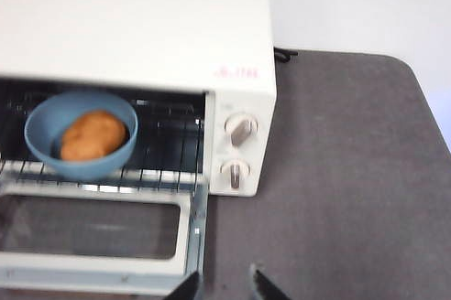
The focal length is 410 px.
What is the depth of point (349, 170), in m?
0.648
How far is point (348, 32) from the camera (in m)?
0.808
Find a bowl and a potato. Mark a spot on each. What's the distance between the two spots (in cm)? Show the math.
Bowl: pixel (38, 143), depth ≈ 47.9 cm
Potato: pixel (94, 135), depth ≈ 46.5 cm
Difference across the image ≈ 7.0 cm
Depth difference = 47.9 − 46.5 = 1.4 cm
Total distance = √(difference across the image² + depth difference²) = √(7.0² + 1.4²) = 7.1 cm
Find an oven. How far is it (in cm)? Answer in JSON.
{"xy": [114, 34], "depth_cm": 45.2}
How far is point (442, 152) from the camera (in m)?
0.697
